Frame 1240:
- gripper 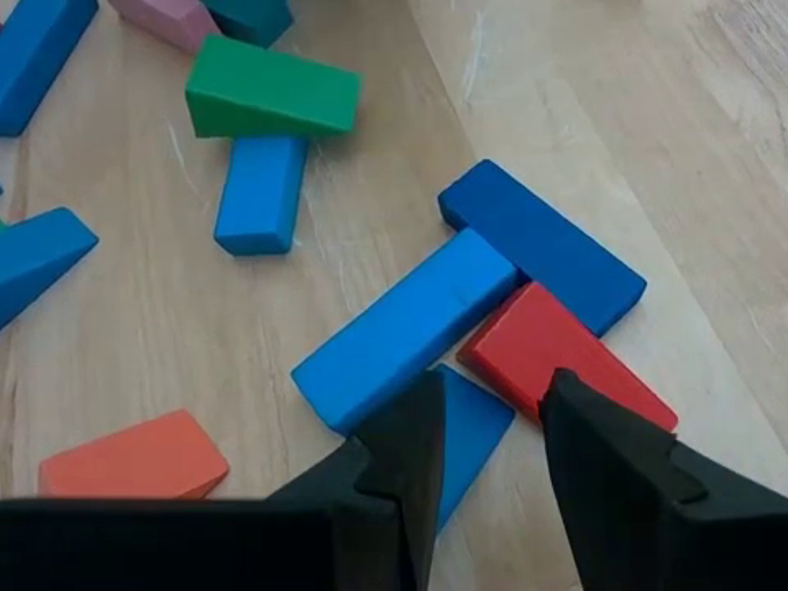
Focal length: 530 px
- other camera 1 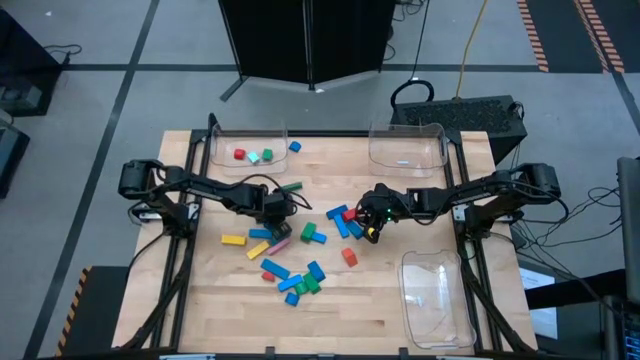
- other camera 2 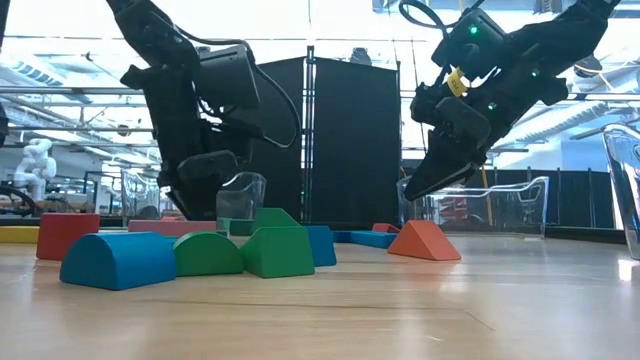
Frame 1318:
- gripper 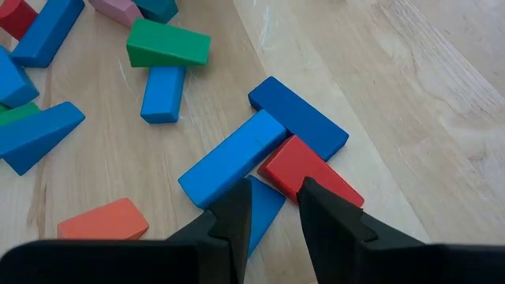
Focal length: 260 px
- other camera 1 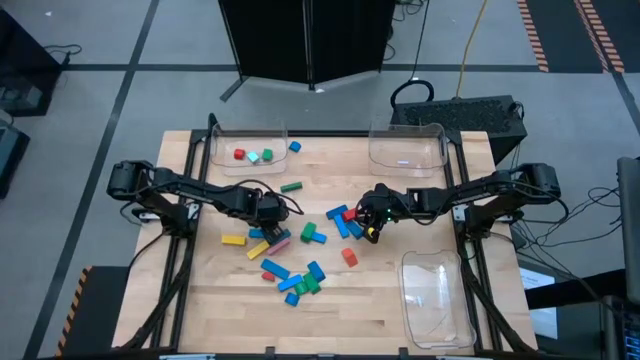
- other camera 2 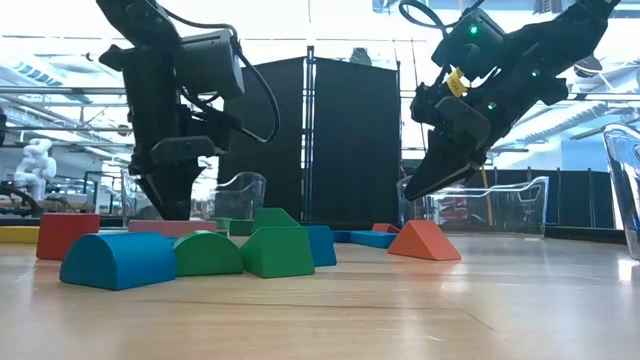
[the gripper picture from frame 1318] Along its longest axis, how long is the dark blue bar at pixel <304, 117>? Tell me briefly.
Somewhere around 72 millimeters.
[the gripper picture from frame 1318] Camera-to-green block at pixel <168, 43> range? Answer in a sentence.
Its depth is about 197 millimeters.
